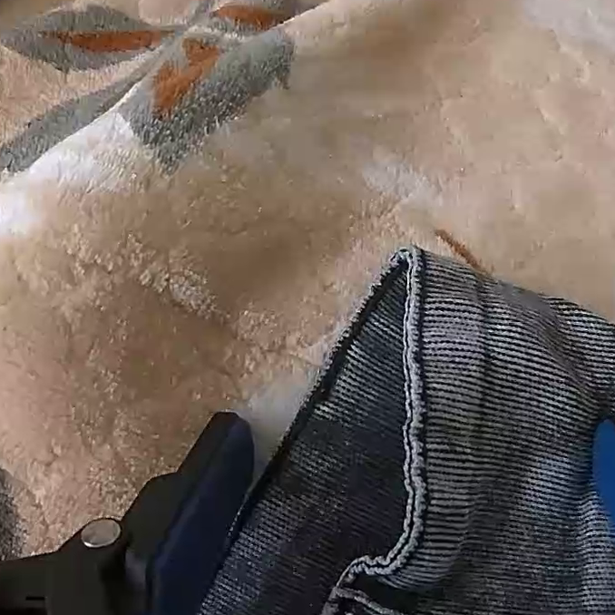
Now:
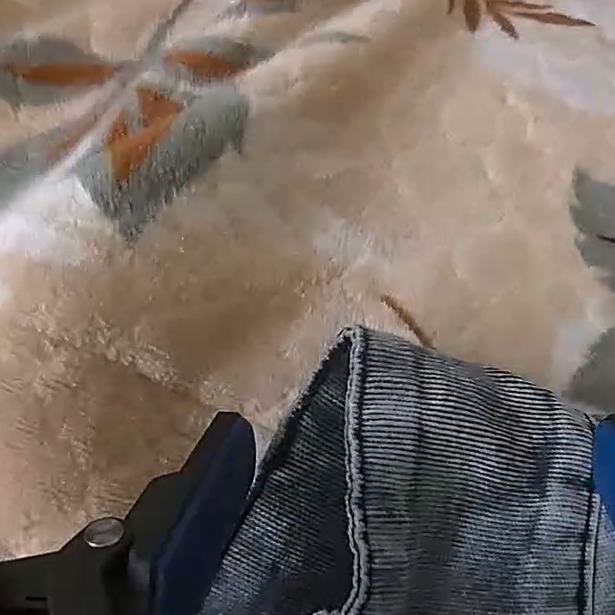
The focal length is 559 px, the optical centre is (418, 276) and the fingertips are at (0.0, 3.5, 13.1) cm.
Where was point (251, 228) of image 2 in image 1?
[297, 160]
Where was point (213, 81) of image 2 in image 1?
[259, 30]
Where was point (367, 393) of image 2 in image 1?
[427, 315]
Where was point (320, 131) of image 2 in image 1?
[367, 72]
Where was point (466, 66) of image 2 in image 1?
[515, 18]
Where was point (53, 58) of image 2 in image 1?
[101, 25]
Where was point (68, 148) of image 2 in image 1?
[114, 101]
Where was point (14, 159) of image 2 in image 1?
[61, 115]
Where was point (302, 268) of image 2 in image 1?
[351, 201]
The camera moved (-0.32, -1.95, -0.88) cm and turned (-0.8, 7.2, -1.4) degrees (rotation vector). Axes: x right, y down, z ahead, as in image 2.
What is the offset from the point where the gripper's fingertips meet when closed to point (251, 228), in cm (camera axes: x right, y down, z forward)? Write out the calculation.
Match in image 1: (297, 160)
Lens distortion: small
Without the rotation = (297, 160) rotated by (0.8, -7.2, 1.4) degrees = (224, 144)
Disparity in y = 144 - 228 = -84 px
Pixels from centre = 144 - 276 = -132 px
Depth = (focal length * move down - pixels from centre * move ahead) / disparity = (559 * (-1.95) - (-132) * (-0.88)) / (-84) = (-1090.05 - 116.16) / (-84) = -1206.21 / (-84) = 14.4 cm
Right of the camera ~ -4.5 cm
Down from the camera ~ -1.3 cm
From the fingertips = (right, down, depth) - fingertips = (-4.5, -1.3, 14.4) - (0.0, 3.5, 13.1) = (-4.5, -4.8, 1.3) cm
Between the fingers? no
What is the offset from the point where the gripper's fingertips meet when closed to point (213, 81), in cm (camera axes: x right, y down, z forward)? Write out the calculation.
Match in image 1: (259, 30)
Lens distortion: too large to triangulate
Estimated depth ~ 15.1 cm
Right of the camera ~ -6.1 cm
Down from the camera ~ -5.8 cm
From the fingertips = (right, down, depth) - fingertips = (-6.1, -5.8, 15.1) - (0.0, 3.5, 13.1) = (-6.1, -9.3, 2.0) cm
Between the fingers? no
